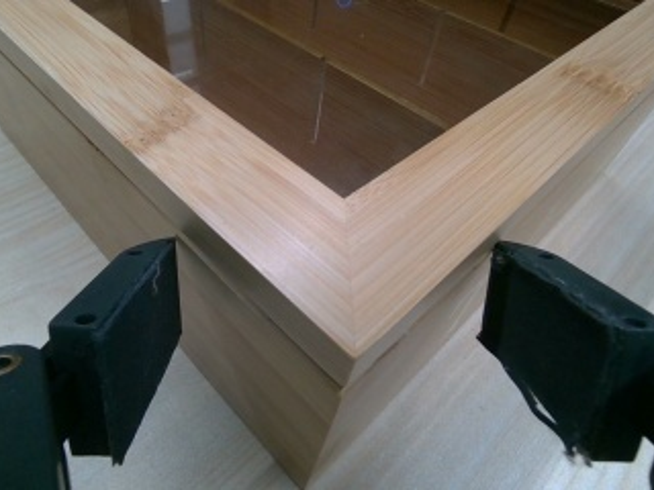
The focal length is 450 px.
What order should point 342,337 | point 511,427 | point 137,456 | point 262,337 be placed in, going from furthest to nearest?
point 511,427, point 137,456, point 262,337, point 342,337

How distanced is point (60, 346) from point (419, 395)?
0.122 meters

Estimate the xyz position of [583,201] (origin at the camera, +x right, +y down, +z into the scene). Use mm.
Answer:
(129, -22, 232)

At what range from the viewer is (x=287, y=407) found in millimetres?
91

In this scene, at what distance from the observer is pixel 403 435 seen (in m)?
0.144

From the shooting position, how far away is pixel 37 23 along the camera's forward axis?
0.350 ft

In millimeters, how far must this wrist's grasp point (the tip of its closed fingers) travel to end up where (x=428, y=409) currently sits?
68

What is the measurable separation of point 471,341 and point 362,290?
0.117 metres

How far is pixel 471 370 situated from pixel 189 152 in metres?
0.128

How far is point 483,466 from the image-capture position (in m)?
0.141

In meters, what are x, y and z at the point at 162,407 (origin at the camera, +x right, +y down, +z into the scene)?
(-0.053, 0.053, 0.139)

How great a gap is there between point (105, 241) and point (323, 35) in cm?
15.7

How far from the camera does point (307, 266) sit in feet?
0.224

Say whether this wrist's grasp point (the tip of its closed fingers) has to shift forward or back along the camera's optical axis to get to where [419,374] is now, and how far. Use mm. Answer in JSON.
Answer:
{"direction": "forward", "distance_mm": 44}

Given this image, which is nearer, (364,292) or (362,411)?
(364,292)

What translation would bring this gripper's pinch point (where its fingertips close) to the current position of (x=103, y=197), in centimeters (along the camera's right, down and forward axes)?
(-6.4, -2.1, 0.7)

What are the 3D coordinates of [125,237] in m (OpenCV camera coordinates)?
(-0.059, -0.002, 0.126)

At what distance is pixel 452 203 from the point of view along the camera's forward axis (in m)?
0.081

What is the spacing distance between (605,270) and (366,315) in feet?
0.596

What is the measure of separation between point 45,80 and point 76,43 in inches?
0.46

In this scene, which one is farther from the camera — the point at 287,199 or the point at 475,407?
the point at 475,407

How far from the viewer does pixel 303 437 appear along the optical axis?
9.4 centimetres

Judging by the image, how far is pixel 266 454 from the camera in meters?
0.135

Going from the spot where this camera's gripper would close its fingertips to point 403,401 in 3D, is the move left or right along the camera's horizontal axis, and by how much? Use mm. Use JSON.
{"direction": "right", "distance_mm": 24}

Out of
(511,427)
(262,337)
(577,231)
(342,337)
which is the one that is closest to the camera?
(342,337)

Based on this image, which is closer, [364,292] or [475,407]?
[364,292]

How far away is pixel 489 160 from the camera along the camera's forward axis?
0.090 meters
